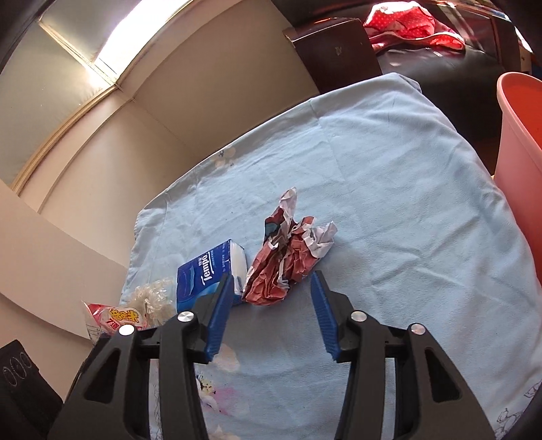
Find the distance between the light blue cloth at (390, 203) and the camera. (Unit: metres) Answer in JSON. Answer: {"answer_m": 0.140}
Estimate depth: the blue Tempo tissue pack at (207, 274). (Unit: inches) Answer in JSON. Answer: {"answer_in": 6.7}
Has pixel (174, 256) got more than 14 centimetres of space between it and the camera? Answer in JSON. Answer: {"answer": true}
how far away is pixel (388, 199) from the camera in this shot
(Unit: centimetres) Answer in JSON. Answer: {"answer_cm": 14.2}
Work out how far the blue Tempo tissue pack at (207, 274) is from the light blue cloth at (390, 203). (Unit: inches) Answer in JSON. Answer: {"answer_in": 6.2}
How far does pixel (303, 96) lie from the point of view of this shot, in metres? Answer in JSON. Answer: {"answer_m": 1.121}
